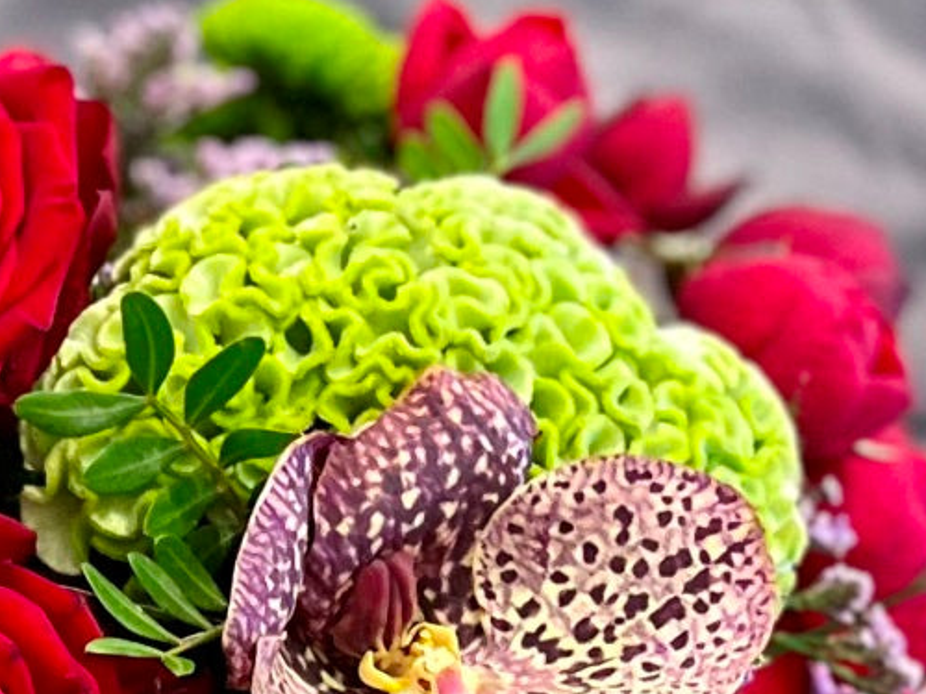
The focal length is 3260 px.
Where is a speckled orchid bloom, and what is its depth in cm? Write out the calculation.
Position in the image: (488, 644)
Edge pixels: (232, 667), (773, 615)
Size in the image = sqrt((773 - 232)^2 + (667 - 615)^2) = 543 px
True size ≈ 7.7 cm
Depth = focal length * true size / size in the image = 3260 * 7.7 / 543 = 46.2 cm
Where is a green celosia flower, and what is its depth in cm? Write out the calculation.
Position in the image: (408, 321)
Edge pixels: (87, 309), (769, 385)
Size in the image = sqrt((769 - 87)^2 + (385 - 309)^2) = 686 px
True size ≈ 10.2 cm
Depth = focal length * true size / size in the image = 3260 * 10.2 / 686 = 48.5 cm
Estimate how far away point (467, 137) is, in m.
0.545
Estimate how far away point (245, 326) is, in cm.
48.3
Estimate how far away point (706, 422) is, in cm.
48.6
